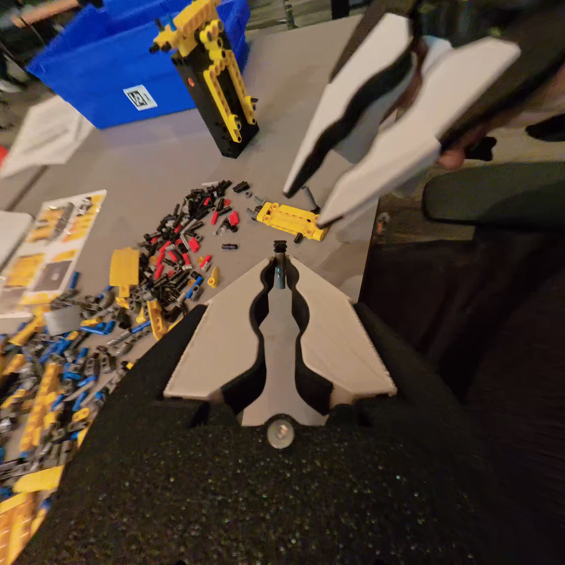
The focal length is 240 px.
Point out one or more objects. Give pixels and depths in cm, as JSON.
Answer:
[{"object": "flat yellow studded plate", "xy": [289, 219], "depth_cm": 23.0}, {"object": "small grey-and-black plastic pin", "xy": [279, 263], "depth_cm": 14.1}]

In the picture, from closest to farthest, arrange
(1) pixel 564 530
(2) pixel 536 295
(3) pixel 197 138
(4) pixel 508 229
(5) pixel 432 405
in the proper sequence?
(5) pixel 432 405 → (1) pixel 564 530 → (2) pixel 536 295 → (4) pixel 508 229 → (3) pixel 197 138

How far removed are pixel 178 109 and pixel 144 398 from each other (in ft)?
1.532

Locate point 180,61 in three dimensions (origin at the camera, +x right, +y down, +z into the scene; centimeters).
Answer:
(-9.3, -20.2, 21.7)

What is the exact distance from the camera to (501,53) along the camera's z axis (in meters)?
0.095

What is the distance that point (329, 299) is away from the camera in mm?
98

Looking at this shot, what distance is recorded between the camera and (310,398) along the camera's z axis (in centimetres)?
7.4

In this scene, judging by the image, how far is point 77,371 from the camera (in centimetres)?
22.1

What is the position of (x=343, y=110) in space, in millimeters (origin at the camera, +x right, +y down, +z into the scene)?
(33, -93, 128)

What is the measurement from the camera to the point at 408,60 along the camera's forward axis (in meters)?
0.120

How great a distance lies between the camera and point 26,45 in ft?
8.052

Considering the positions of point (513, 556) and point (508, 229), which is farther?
point (508, 229)

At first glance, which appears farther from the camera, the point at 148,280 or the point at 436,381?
the point at 148,280

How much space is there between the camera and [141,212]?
0.305 meters

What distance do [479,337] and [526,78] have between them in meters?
0.206

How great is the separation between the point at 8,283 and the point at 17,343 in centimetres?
13.0

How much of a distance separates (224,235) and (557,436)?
0.280m

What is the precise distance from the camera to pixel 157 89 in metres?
0.360
